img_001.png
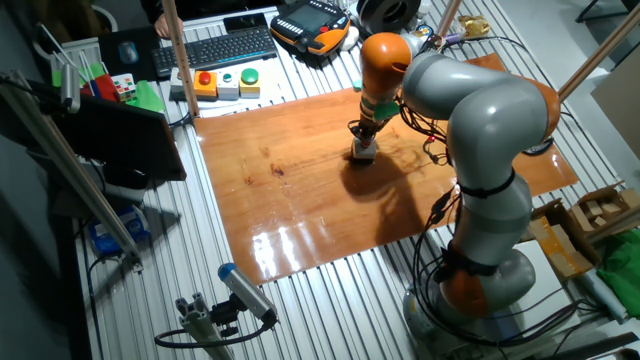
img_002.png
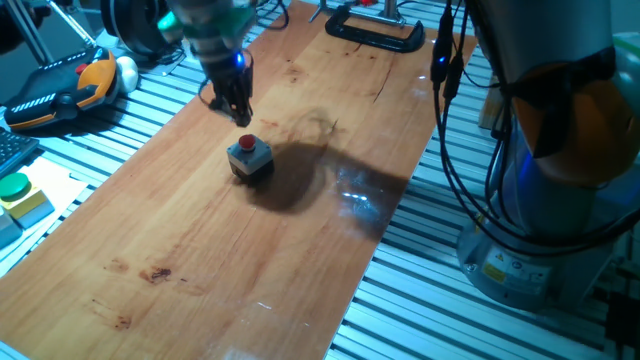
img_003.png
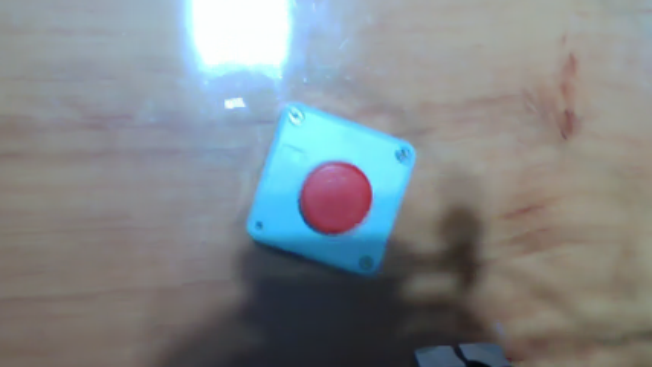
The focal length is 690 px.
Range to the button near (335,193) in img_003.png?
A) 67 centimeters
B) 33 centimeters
B
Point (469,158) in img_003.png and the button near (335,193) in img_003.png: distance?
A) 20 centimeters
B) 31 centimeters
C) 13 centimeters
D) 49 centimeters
C
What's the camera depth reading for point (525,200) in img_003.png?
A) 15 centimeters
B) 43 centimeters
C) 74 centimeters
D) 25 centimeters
B
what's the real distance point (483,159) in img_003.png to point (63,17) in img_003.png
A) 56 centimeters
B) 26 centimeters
B
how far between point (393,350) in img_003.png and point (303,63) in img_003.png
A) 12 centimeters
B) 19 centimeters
B
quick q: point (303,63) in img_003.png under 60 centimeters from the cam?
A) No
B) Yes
B
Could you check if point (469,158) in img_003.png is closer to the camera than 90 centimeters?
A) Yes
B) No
A
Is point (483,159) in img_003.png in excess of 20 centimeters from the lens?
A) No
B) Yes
B
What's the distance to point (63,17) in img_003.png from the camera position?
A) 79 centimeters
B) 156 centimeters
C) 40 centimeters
C
